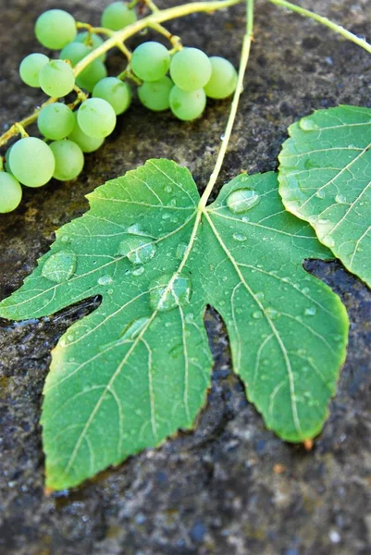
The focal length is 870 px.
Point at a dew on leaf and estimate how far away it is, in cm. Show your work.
Location: (169, 292)
Edge pixels: (150, 300), (190, 284)
Apparent size = sqrt((190 - 150)^2 + (300 - 284)^2) = 43 px
Physical size: about 1.2 cm
Distance = focal length * physical size / apparent size = 870 * 1.2 / 43 = 24.3 cm
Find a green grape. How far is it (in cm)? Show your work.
Location: (31, 162)
Edge pixels: (22, 139), (41, 185)
Apparent size = sqrt((41 - 22)^2 + (185 - 139)^2) = 50 px
Physical size: about 1.5 cm
Distance = focal length * physical size / apparent size = 870 * 1.5 / 50 = 26.1 cm
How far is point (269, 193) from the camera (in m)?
0.26
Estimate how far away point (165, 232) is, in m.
0.25
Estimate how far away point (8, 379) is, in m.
0.24
